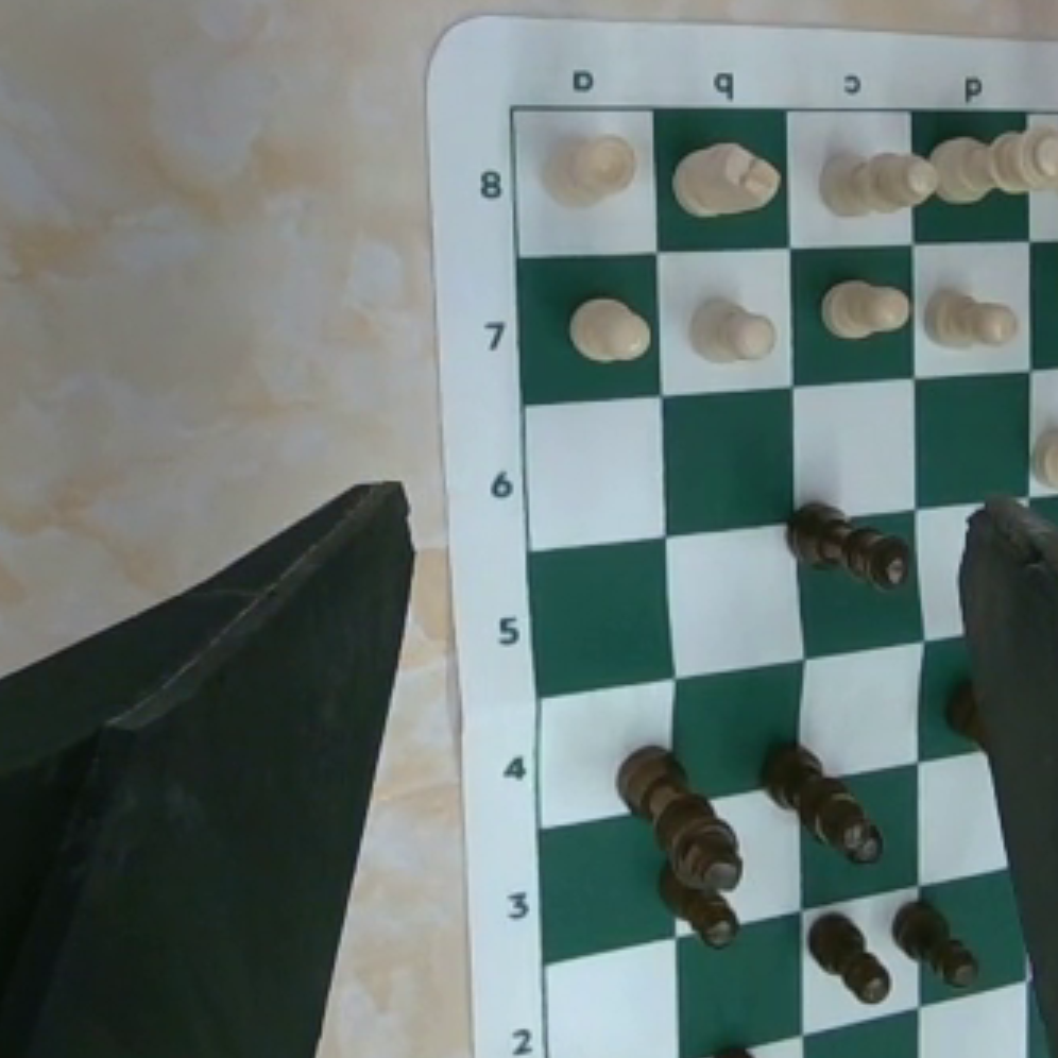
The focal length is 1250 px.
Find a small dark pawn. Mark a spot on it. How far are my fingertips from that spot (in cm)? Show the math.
Where the fingertips would meet: at (677, 529), depth ≈ 14.9 cm
Small dark pawn: at (925, 938), depth ≈ 35.0 cm
Forward = object depth - fingertip depth = 35.0 - 14.9 = 20.1 cm
Right of the fingertips ≈ 7.1 cm
Down from the fingertips ≈ 14.2 cm
Straight-line distance = √(forward² + right² + down²) = √(20.1² + 7.1² + 14.2²) = 25.6 cm
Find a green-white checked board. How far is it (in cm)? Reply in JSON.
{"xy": [635, 607], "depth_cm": 32.5}
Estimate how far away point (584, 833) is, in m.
0.33
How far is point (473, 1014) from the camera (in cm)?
32.0
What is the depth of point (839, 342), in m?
0.34
